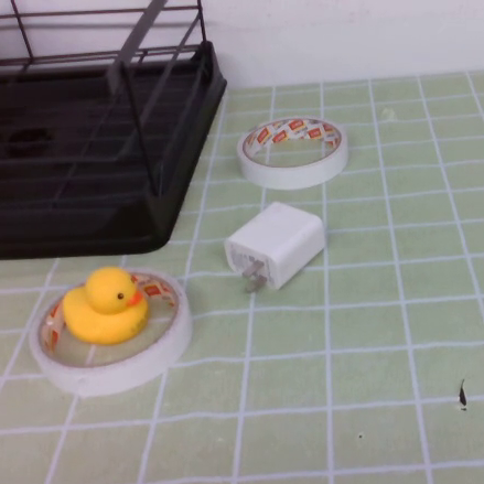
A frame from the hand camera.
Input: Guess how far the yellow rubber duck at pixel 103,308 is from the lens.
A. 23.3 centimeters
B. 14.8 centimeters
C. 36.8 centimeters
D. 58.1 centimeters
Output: C. 36.8 centimeters
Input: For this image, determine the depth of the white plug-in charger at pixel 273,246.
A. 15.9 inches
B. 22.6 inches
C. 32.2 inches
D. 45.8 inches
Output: A. 15.9 inches
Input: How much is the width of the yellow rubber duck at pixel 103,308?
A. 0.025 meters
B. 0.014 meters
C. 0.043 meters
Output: C. 0.043 meters
